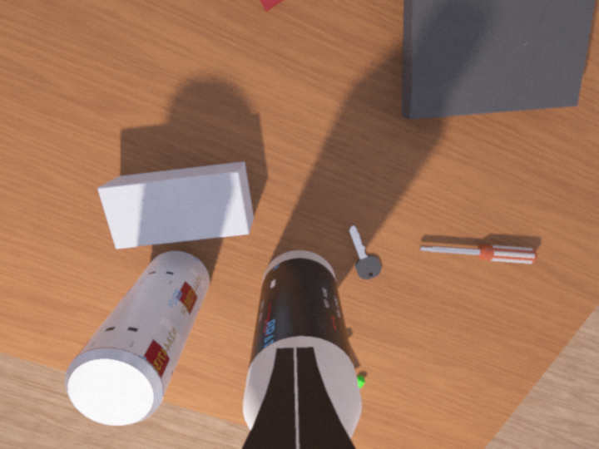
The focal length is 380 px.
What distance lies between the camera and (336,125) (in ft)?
0.955

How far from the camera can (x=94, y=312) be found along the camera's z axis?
34.5 cm

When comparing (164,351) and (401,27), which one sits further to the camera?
(401,27)

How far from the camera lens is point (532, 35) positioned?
0.822ft

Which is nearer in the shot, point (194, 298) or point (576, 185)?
point (194, 298)

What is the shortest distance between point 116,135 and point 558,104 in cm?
32.0

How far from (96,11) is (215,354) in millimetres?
293

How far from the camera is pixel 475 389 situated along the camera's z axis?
0.381 metres

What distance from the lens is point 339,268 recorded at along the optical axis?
33.3cm

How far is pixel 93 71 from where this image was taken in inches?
10.85

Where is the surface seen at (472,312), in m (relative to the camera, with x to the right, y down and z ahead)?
(0.158, 0.080, 0.350)

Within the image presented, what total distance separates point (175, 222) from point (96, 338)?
0.308 ft

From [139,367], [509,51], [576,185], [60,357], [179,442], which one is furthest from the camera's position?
[179,442]

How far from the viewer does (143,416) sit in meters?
0.213

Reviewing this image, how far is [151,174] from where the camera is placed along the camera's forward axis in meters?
0.294

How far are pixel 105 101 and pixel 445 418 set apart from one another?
16.81 inches

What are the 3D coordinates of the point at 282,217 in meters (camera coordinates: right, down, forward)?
(-0.014, -0.006, 0.316)

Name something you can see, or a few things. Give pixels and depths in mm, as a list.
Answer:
- can (139, 342): 212 mm
- screwdriver (490, 252): 316 mm
- key (364, 259): 327 mm
- bottle (300, 322): 228 mm
- box (178, 204): 272 mm
